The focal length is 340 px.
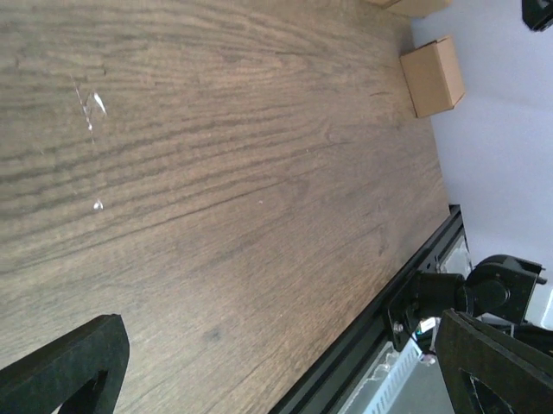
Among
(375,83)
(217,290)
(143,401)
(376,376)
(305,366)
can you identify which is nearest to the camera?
(143,401)

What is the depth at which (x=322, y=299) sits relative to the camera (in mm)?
348

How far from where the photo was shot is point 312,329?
332 millimetres

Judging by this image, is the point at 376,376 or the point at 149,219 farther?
the point at 376,376

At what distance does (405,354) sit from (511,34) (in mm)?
573

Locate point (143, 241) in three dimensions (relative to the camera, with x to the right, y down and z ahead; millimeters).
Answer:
(-88, 21, 218)

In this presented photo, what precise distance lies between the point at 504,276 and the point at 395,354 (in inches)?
6.45

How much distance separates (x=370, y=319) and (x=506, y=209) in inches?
18.03

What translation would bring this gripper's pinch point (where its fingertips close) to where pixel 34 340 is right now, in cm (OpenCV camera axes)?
(-12.6, 3.2, 7.5)

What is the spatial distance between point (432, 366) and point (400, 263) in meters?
0.18

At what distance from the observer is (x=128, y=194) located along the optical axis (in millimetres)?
214

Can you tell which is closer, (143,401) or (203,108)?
(143,401)

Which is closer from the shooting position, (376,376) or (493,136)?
(376,376)

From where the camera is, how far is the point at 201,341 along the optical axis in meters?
0.24

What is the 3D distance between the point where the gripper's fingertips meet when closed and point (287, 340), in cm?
22.5

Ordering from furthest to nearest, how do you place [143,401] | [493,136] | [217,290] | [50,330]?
[493,136] > [217,290] > [143,401] > [50,330]

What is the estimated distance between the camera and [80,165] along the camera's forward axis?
19.5 centimetres

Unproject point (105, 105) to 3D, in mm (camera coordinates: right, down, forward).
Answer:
(-109, -65, 209)

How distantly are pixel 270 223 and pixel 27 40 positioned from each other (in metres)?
0.21

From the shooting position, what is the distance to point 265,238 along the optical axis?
297 millimetres

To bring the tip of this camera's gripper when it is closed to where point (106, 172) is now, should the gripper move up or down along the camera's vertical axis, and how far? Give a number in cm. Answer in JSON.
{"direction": "up", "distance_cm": 5.8}

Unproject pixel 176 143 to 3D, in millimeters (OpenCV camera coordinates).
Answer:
(-74, -48, 243)

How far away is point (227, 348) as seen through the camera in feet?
0.84

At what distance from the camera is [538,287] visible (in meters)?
0.38

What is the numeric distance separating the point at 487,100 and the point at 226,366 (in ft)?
2.19

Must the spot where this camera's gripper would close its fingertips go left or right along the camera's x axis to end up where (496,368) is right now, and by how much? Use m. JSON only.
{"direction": "right", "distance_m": 0.044}

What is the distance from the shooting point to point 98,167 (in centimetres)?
20.2
